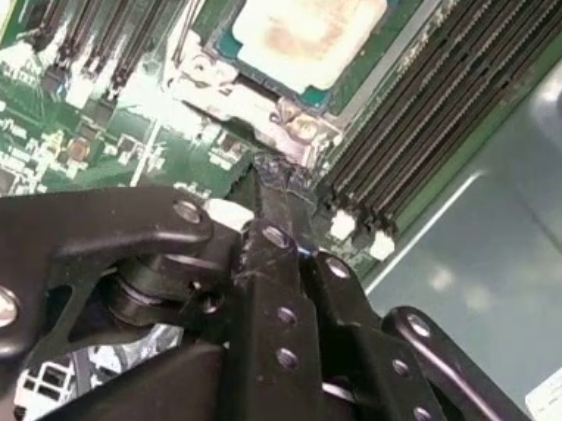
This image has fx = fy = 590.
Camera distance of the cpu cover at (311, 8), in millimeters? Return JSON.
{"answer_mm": 203}
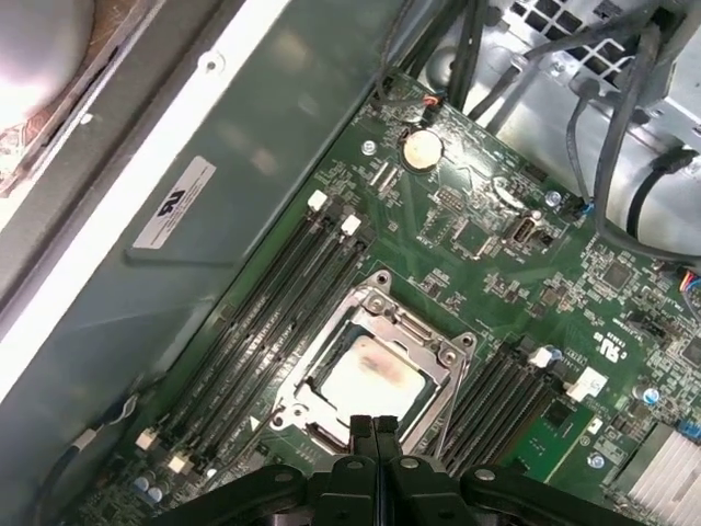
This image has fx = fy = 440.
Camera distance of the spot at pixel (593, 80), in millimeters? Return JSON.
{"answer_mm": 238}
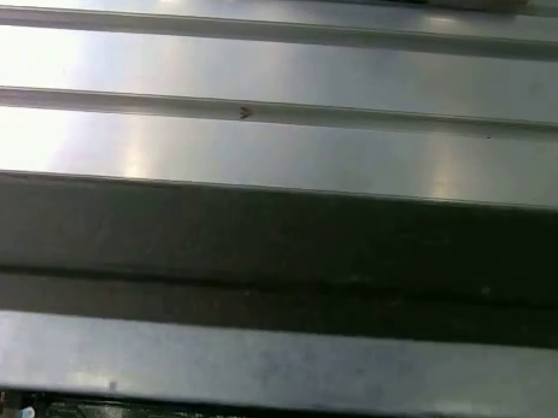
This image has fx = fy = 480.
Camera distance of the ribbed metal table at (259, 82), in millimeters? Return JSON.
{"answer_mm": 229}
